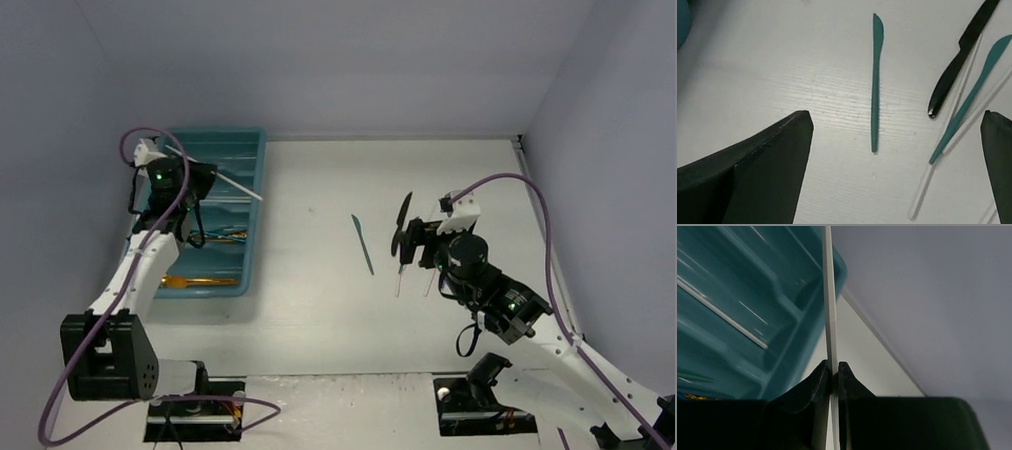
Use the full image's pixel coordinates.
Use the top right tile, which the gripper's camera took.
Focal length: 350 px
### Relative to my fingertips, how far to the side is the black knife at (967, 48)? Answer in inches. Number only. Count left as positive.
-3.5

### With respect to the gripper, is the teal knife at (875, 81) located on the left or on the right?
left

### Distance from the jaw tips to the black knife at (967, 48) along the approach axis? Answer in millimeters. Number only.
218

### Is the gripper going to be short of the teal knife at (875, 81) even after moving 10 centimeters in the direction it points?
Yes

